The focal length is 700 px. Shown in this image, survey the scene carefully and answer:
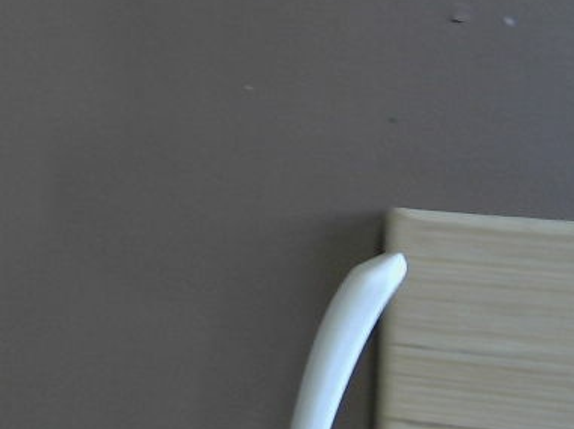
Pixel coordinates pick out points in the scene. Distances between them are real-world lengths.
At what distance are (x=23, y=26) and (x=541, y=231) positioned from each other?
0.610ft

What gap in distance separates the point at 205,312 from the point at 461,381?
0.276 ft

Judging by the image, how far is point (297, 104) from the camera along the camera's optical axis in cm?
23.4

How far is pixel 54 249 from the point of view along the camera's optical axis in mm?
242

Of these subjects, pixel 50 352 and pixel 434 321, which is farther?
pixel 50 352

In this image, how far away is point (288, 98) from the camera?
0.768 feet

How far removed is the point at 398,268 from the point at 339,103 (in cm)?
5.8

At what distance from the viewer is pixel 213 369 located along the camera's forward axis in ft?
0.789

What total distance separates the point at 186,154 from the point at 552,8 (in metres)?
0.129

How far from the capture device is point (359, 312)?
0.200 meters

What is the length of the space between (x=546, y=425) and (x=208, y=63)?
0.154 m

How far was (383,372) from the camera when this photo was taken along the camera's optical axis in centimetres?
22.2

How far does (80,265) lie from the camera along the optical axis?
0.794 feet

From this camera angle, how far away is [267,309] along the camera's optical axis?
0.238m

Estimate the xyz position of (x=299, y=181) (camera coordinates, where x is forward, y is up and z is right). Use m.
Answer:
(0.235, 0.011, 0.004)

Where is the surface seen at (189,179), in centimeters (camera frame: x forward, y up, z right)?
(23.8, 1.2, -3.4)

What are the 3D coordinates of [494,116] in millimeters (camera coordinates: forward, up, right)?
(230, 32, 67)

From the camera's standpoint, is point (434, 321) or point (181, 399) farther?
point (181, 399)

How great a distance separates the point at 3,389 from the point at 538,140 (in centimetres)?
20.1

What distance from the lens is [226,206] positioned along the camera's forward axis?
237 mm
